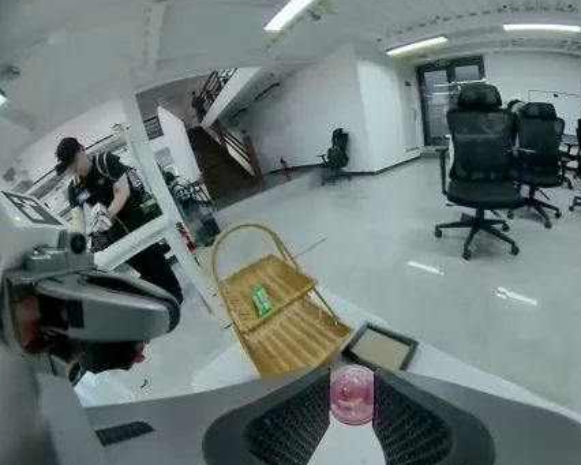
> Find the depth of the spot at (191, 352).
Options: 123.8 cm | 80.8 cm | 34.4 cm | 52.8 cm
123.8 cm
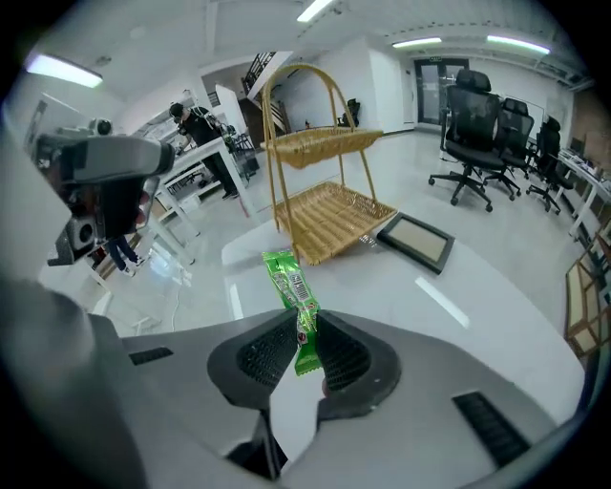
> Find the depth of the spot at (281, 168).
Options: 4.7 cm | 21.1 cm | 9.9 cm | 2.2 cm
21.1 cm
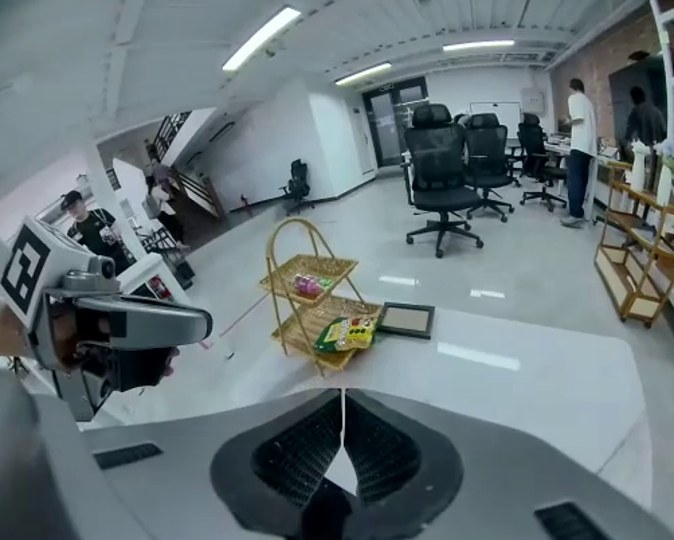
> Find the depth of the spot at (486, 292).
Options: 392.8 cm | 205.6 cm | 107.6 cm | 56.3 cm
107.6 cm
